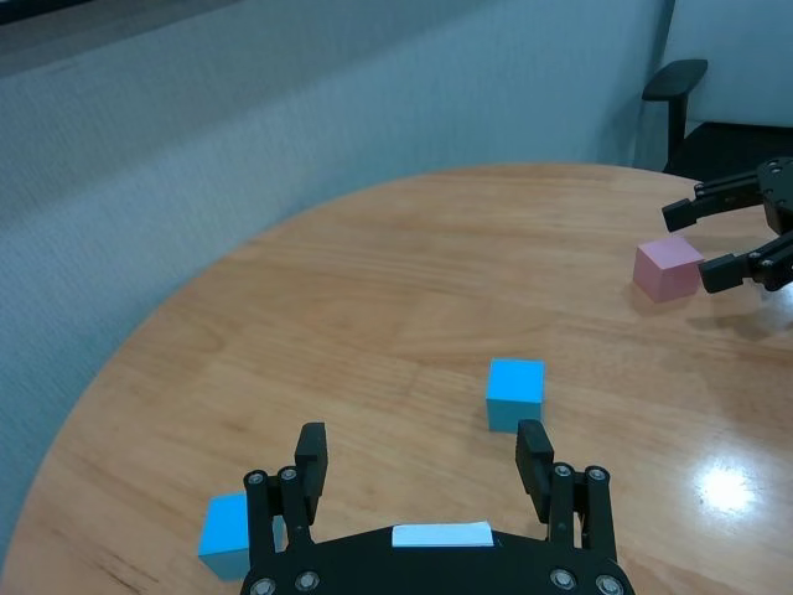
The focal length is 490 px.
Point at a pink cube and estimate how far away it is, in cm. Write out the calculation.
Location: (664, 269)
Edges: (661, 239), (675, 298)
Apparent size = sqrt((675 - 661)^2 + (298 - 239)^2) = 61 px
True size: about 4.2 cm
Distance = focal length * true size / apparent size = 490 * 4.2 / 61 = 33.7 cm
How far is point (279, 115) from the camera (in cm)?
51.0
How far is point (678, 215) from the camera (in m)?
0.338
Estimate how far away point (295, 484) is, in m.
0.142
